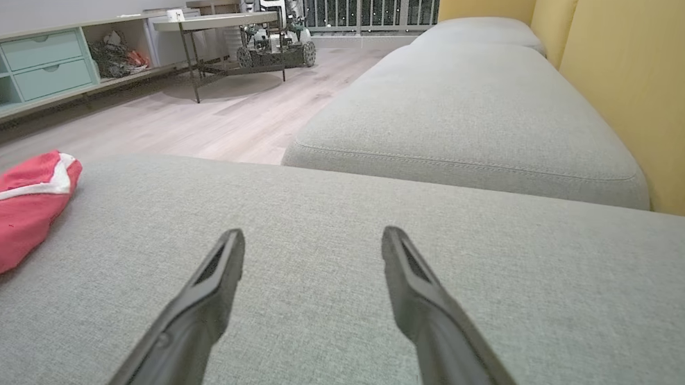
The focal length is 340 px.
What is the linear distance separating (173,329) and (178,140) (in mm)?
1676

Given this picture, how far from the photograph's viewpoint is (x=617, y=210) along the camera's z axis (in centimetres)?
33.0

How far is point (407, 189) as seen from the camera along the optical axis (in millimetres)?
357

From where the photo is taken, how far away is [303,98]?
2100 mm

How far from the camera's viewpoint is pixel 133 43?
2.297 metres

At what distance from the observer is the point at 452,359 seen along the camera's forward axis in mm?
67

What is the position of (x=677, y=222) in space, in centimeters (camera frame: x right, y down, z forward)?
(29.0, 2.6, 31.4)

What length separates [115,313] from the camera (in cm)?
20.6

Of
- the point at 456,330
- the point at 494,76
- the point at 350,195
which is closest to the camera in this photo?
the point at 456,330

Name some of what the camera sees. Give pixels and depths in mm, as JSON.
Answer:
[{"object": "yellow backrest", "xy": [661, 69], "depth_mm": 562}]

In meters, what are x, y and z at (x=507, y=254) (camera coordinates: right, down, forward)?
(0.118, 0.045, 0.256)

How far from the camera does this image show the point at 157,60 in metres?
2.349

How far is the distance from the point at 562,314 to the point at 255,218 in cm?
23.0

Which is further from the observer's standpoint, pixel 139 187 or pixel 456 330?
pixel 139 187

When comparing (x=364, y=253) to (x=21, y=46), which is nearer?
(x=364, y=253)

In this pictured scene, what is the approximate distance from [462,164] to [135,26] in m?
2.568

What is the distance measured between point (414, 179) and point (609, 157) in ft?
0.871

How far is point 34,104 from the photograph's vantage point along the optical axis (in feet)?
5.323
